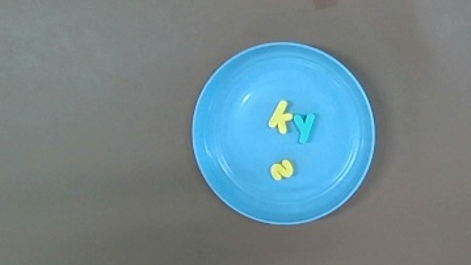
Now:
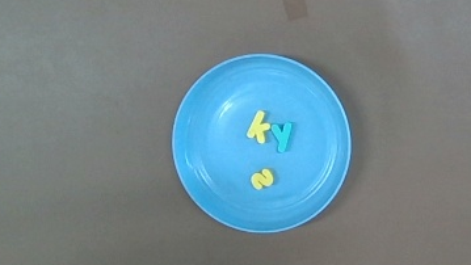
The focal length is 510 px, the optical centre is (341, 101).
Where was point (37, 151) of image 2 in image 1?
[52, 131]
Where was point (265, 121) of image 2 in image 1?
[287, 111]
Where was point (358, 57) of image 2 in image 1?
[385, 50]
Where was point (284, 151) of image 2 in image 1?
[305, 142]
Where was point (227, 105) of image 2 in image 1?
[249, 93]
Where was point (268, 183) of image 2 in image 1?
[287, 174]
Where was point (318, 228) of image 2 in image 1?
[335, 222]
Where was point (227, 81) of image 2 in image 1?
[251, 69]
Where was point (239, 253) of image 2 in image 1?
[254, 244]
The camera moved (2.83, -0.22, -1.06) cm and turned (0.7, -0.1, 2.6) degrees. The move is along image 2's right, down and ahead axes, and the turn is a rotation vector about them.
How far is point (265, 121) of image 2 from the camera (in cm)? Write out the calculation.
In image 1: (287, 111)
Lens distortion: small
Without the rotation = (287, 111) rotated by (-0.7, 0.1, -2.6) degrees = (289, 120)
Shift in x = 289 - 265 = 24 px
Pixels from centre = 289 - 341 = -52 px
Depth = (focal length * move right - pixels from centre * move ahead) / shift = (510 * 2.83 - (-52) * (-1.06)) / 24 = (1443.3 - 55.12) / 24 = 1388.18 / 24 = 57.8 cm
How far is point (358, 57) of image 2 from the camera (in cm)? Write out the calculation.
In image 1: (385, 50)
Lens distortion: small
Without the rotation = (385, 50) rotated by (-0.7, 0.1, -2.6) degrees = (384, 54)
Shift in x = 384 - 358 = 26 px
Pixels from centre = 384 - 341 = 43 px
Depth = (focal length * move right - pixels from centre * move ahead) / shift = (510 * 2.83 - 43 * (-1.06)) / 26 = (1443.3 - (-45.58)) / 26 = 1488.88 / 26 = 57.3 cm
